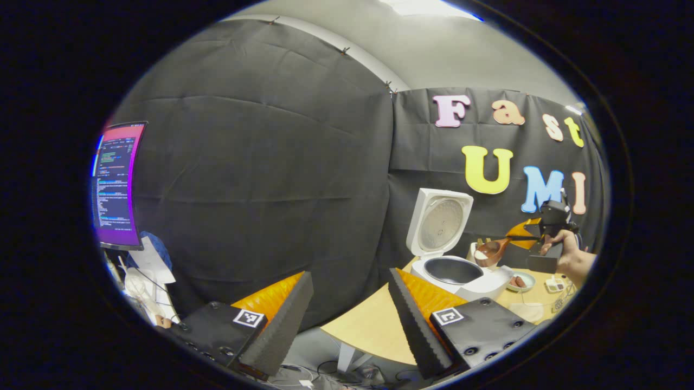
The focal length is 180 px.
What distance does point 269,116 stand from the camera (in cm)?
57.1

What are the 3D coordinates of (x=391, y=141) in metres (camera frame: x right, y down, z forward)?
(0.349, -0.523, 1.277)

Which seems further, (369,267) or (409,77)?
(409,77)

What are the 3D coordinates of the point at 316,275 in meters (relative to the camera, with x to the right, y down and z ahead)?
(-0.169, 0.469, 0.834)

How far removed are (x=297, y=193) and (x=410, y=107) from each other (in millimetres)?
1197

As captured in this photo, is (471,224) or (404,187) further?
(404,187)

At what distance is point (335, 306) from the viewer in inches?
37.70

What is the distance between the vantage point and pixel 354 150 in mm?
965

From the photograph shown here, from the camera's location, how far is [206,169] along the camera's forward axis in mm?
432

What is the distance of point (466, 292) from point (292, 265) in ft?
2.332

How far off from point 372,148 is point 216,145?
2.989 ft

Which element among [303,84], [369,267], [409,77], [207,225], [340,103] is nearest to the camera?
[207,225]

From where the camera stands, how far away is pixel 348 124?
2.996ft

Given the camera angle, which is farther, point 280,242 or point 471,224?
point 471,224

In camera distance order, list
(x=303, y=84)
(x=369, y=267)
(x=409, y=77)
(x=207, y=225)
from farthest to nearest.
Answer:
1. (x=409, y=77)
2. (x=369, y=267)
3. (x=303, y=84)
4. (x=207, y=225)

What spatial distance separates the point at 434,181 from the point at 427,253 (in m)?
0.653

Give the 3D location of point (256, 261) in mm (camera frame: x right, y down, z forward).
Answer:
(-375, 294, 599)

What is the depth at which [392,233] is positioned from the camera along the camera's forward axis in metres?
1.168

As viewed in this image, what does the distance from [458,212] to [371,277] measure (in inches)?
36.15

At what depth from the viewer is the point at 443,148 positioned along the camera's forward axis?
100.4cm

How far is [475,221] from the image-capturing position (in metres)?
0.845

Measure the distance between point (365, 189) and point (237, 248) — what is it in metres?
0.790

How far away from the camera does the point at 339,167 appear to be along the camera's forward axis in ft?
2.922
